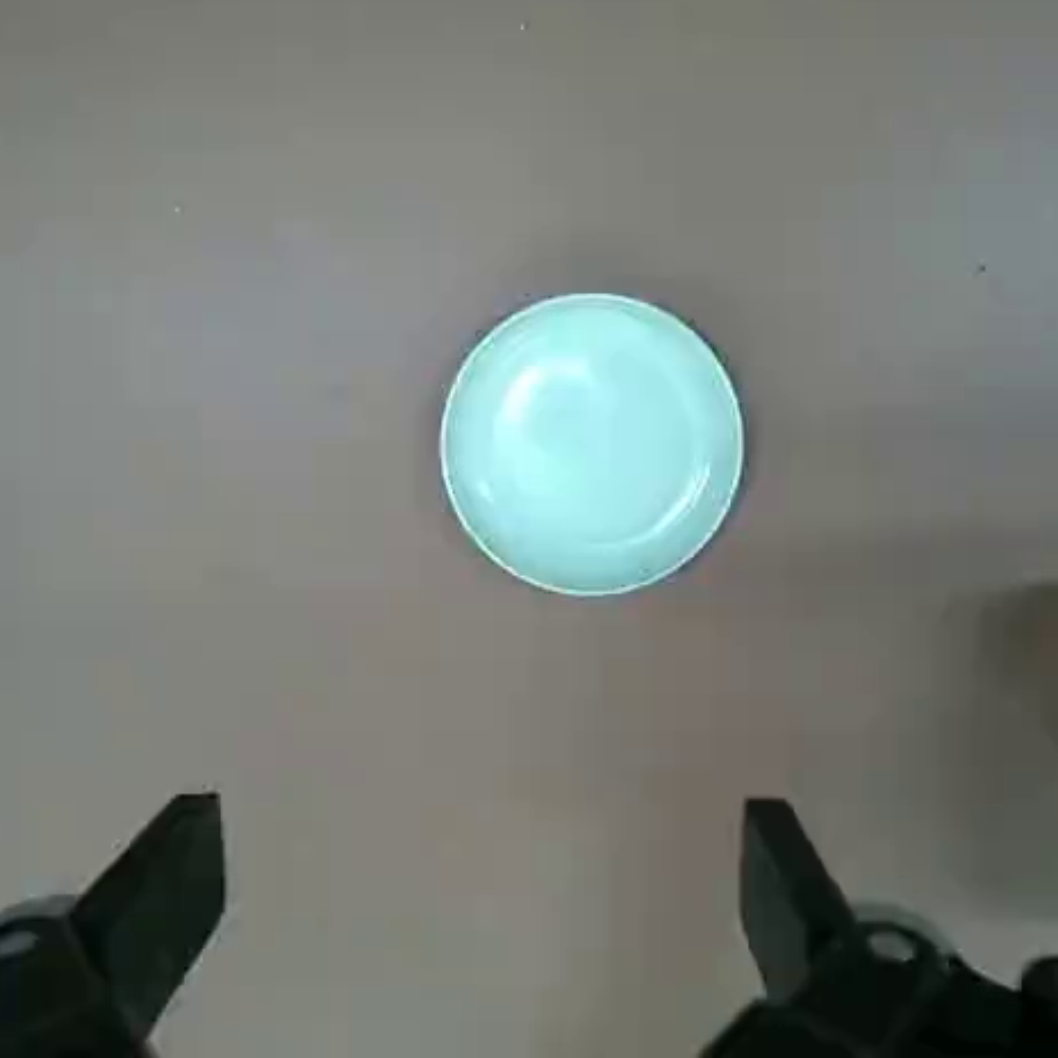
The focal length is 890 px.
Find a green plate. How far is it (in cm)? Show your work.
Position in the image: (592, 422)
Endpoints: (442, 444), (742, 444)
Size in pixels = 742 - 442 = 300 px
Actual size: about 19.8 cm
Depth = focal length * actual size / size in pixels = 890 * 19.8 / 300 = 58.7 cm
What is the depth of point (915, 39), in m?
0.551
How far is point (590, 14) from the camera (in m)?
0.560
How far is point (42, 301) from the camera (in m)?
0.612
